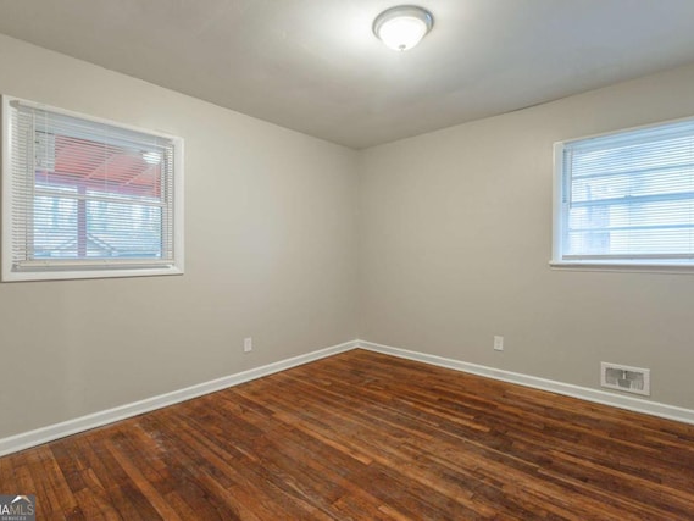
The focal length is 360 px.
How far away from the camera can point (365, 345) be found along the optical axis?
177 inches

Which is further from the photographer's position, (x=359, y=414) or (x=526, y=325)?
(x=526, y=325)

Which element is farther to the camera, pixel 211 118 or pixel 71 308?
pixel 211 118

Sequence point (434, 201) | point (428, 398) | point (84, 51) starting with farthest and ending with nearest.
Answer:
point (434, 201) → point (428, 398) → point (84, 51)

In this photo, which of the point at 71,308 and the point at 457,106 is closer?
the point at 71,308

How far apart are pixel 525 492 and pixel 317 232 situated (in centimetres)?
300

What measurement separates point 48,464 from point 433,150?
3952 millimetres

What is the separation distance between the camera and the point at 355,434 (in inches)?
93.3

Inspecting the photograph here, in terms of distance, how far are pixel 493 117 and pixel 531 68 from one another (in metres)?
0.89

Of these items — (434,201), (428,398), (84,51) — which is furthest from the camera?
(434,201)

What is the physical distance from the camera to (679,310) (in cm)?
254

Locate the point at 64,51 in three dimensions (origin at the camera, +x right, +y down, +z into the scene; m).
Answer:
(-1.83, -1.35, 2.31)

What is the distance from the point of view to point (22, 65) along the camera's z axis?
2198mm

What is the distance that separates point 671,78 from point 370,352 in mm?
3646

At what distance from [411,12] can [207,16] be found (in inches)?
43.8

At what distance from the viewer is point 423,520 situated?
5.28 feet

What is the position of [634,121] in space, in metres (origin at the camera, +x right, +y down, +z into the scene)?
(2.16, -1.05, 2.68)

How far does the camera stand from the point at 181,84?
2.75 m

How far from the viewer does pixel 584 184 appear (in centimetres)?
298

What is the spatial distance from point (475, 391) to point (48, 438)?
3131mm

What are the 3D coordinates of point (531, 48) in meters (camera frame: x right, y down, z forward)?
(1.17, -1.34, 2.26)

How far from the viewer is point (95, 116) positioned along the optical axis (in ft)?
8.13

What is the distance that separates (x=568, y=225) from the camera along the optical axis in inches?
121
